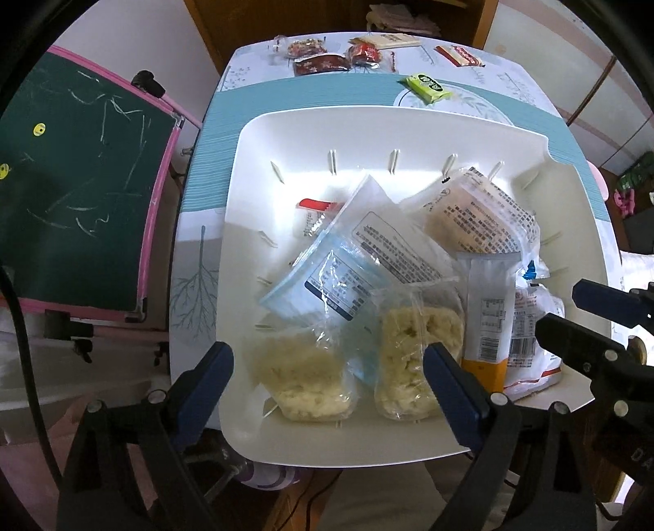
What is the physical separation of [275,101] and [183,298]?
0.275 meters

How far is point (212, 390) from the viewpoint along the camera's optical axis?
0.279 feet

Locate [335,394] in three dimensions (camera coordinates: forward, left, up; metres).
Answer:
(0.165, -0.007, -0.083)

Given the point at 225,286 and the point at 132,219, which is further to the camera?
the point at 132,219

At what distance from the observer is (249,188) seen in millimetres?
177

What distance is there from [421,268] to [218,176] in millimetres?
238

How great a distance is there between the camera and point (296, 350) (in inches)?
6.49

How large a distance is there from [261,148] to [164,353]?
0.493 m

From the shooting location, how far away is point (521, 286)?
0.588ft

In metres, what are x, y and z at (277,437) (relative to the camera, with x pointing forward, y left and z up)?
(0.143, 0.032, -0.108)

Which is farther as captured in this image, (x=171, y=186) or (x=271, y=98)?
(x=171, y=186)

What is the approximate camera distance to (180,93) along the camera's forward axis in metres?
0.806

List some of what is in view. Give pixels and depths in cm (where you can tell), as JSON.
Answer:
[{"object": "table", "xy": [213, 135], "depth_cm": 27.4}, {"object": "white wall", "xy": [135, 36]}, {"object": "green chalkboard", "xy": [73, 196]}]

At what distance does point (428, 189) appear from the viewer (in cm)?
22.6

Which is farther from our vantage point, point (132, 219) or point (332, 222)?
point (132, 219)

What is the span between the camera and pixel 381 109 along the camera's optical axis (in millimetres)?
158

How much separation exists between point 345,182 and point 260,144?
92 mm

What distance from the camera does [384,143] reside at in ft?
0.642
